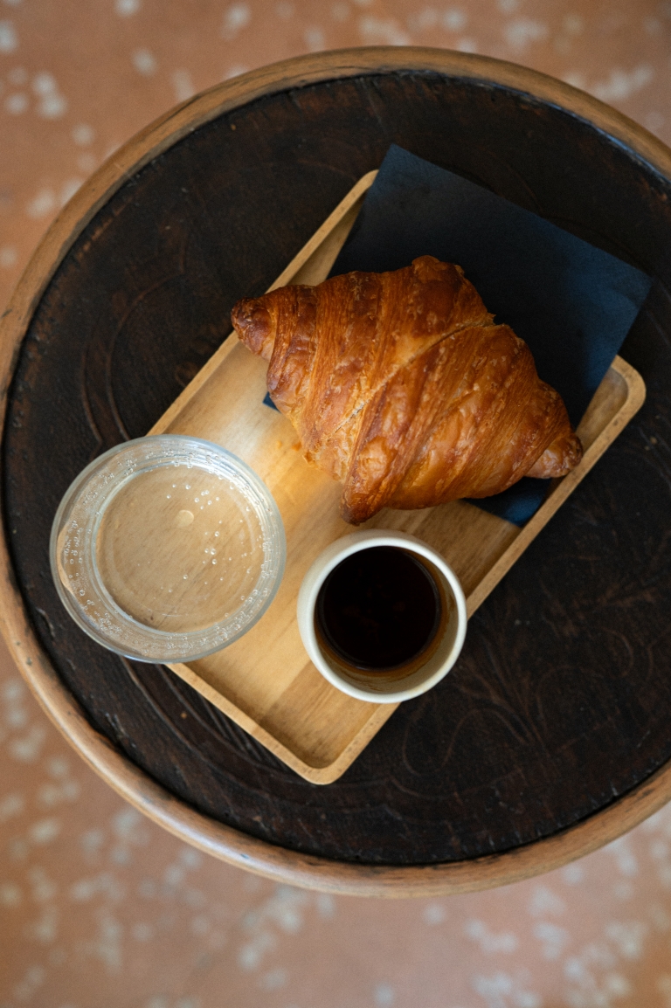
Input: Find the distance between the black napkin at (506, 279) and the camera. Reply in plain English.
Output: 17.8 inches.
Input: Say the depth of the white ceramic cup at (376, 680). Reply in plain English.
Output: Roughly 16.5 inches from the viewpoint.
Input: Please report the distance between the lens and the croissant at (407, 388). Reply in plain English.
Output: Its depth is about 15.8 inches.
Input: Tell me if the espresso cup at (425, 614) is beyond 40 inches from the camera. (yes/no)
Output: No
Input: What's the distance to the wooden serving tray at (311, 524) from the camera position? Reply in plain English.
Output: Looks like 17.6 inches.
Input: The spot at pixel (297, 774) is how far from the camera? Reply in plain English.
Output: Roughly 17.9 inches.
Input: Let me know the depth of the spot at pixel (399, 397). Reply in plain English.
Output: 15.9 inches.
